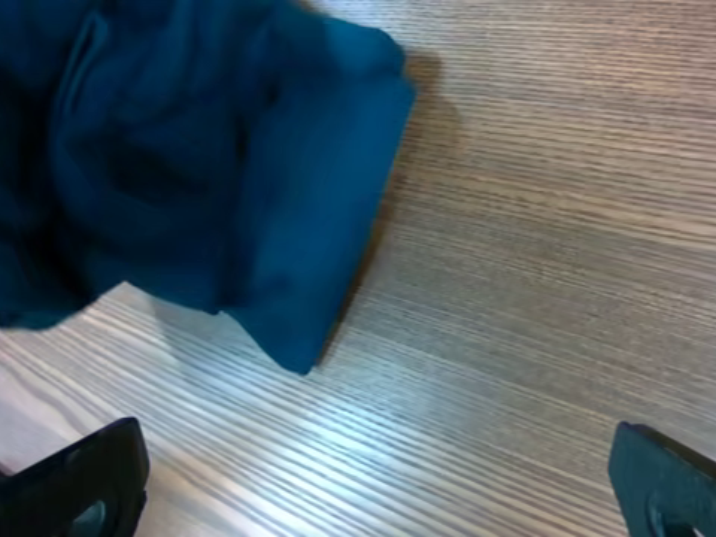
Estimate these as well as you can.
Check the photo: how much farther is the spot at column 482, row 266 than the spot at column 612, row 133?
It's 0.036 meters deeper.
Of the two, the spot at column 624, row 140 and the spot at column 93, row 513, which one is farther back?
Looks like the spot at column 624, row 140.
camera to the spot at column 676, row 152 distance pls
Roughly 0.191 meters from the viewpoint.
I want to know how far the spot at column 521, row 36 is from the camera.
Its depth is about 0.216 meters.
does the camera sit more than 0.1 meters from the spot at column 591, row 470
Yep.
